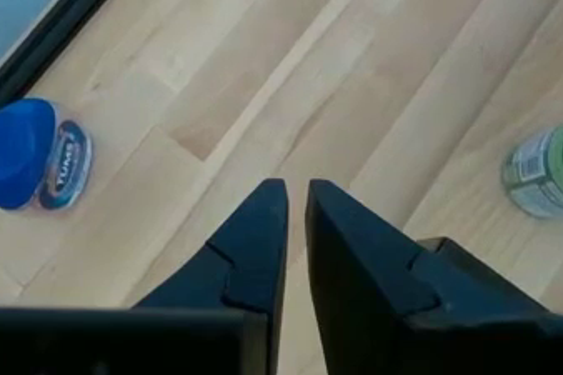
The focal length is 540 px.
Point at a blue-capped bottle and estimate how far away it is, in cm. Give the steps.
Pixel: (30, 157)
Opposite edges: (31, 99), (31, 204)
Size in the image = 204 - 99 = 105 px
Real size ~ 6.5 cm
Depth = focal length * real size / size in the image = 540 * 6.5 / 105 = 33.4 cm
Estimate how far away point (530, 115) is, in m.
0.343
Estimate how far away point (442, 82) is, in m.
0.396
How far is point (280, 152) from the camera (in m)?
0.393
